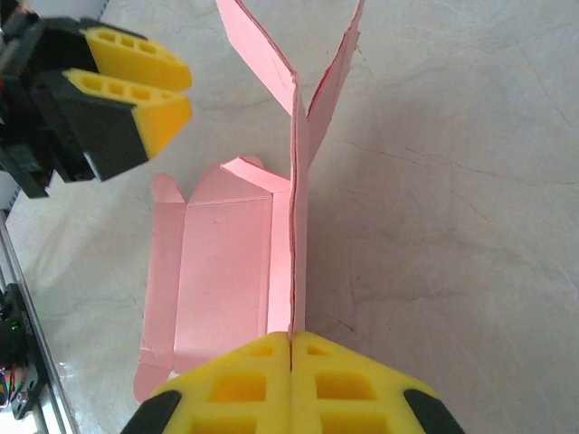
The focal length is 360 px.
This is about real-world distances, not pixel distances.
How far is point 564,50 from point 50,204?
615 mm

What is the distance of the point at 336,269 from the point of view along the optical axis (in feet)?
0.776

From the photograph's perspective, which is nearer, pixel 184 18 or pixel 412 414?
pixel 412 414

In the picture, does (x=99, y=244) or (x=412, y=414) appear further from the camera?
(x=99, y=244)

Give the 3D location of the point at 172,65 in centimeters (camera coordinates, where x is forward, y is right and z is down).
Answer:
(22.8, -7.3, -9.9)

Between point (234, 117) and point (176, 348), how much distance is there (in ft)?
0.685

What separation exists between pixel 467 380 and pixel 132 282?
1.026 feet

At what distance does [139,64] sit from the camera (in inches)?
8.79

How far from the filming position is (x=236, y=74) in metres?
0.343

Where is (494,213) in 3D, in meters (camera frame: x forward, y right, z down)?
(0.190, 0.112, -0.002)

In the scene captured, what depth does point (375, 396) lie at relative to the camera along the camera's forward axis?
0.063 meters

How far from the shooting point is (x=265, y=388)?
6.9 centimetres

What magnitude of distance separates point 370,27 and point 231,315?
241 mm

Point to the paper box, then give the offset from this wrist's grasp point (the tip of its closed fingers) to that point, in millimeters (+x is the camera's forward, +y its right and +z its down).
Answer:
(226, 272), offset (190, -48, 8)

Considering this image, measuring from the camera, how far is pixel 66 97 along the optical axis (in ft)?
0.560

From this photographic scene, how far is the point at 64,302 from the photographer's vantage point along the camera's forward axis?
1.449 ft

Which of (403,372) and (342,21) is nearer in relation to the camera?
(403,372)

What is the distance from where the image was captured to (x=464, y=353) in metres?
0.184
